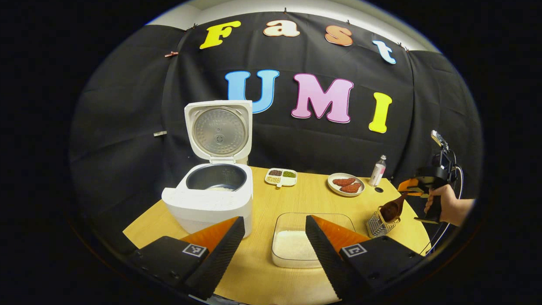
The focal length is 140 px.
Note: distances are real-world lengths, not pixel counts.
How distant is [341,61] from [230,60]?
26.62 inches

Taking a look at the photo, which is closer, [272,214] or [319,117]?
[272,214]

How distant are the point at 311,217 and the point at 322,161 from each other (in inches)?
28.80

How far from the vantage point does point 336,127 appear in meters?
0.730

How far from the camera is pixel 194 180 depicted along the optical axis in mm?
429

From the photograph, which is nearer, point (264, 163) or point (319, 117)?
point (319, 117)

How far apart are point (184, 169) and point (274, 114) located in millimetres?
805

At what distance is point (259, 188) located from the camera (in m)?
0.614

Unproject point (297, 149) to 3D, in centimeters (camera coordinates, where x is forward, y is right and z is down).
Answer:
(81.6, 16.0, -1.9)

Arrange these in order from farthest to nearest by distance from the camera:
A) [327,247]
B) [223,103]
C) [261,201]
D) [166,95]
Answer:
1. [166,95]
2. [261,201]
3. [223,103]
4. [327,247]

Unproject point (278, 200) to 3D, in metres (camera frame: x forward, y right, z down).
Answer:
(0.533, 0.031, 0.221)

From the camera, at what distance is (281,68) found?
662mm

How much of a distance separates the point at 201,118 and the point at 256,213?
42.7 cm

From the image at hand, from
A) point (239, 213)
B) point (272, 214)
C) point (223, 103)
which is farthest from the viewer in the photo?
point (272, 214)

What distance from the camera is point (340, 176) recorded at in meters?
0.692

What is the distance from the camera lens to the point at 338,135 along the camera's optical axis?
29.22 inches

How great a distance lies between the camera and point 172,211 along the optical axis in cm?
24.5

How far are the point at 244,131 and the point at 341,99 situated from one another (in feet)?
1.930

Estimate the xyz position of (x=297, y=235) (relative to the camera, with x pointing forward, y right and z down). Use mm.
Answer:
(343, 80, 282)

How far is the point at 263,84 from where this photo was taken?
0.714m

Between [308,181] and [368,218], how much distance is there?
0.373 meters

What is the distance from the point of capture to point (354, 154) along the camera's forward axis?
2.482 ft

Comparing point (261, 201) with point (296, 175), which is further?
point (296, 175)
